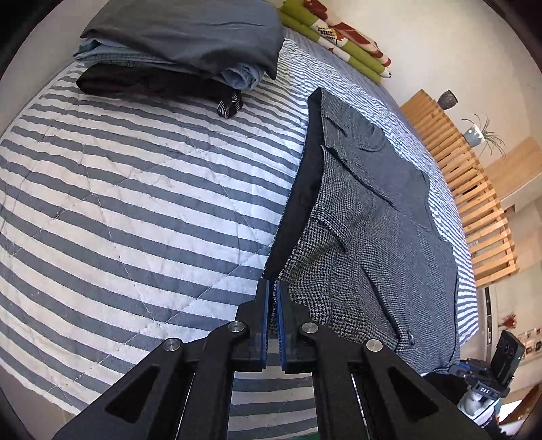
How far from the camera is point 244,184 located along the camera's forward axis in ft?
0.617

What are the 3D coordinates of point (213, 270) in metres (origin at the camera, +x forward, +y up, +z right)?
(0.146, -0.029, -0.041)

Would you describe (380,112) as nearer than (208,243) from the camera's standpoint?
No

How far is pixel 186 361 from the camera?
60 mm

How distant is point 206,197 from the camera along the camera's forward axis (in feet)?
0.544

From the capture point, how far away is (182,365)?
5.8 centimetres

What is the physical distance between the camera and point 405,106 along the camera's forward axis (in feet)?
3.780

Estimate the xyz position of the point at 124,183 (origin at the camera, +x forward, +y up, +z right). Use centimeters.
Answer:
(13.5, 3.7, -11.7)

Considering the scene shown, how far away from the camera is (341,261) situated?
194 mm

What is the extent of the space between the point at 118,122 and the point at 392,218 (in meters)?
0.378

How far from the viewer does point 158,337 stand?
4.29 inches

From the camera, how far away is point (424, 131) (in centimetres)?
99.7

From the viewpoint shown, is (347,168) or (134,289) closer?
(134,289)

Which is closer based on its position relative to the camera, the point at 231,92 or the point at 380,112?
the point at 231,92

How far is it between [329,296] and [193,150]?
178 mm

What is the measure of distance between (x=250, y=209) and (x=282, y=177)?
0.193 feet

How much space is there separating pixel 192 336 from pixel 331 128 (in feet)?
1.018

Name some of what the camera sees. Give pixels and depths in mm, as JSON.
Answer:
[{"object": "striped quilt", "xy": [118, 203], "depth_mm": 128}]
